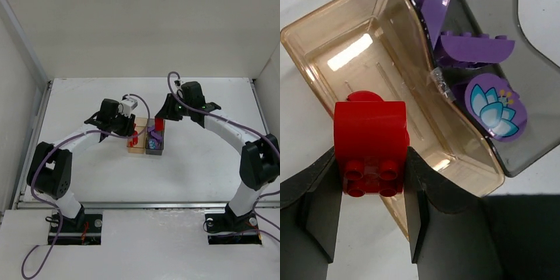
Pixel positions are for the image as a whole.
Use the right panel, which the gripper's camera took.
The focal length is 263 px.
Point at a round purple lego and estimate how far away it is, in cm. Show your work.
Location: (492, 107)
Edge pixels: (479, 122), (513, 91)
Size in the image = sqrt((513 - 479)^2 + (122 - 91)^2) = 46 px
Actual size ≈ 3.8 cm
Distance from the camera = focal length * actual size / size in the image = 263 * 3.8 / 46 = 21.7 cm
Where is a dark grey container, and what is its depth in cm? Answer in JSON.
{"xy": [551, 86], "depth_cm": 20.0}
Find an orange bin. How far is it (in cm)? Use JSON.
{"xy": [367, 46], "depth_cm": 22.2}
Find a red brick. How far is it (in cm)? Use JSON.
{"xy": [371, 129], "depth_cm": 11.4}
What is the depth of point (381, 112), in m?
0.115
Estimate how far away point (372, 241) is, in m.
0.234
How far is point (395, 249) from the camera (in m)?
0.238
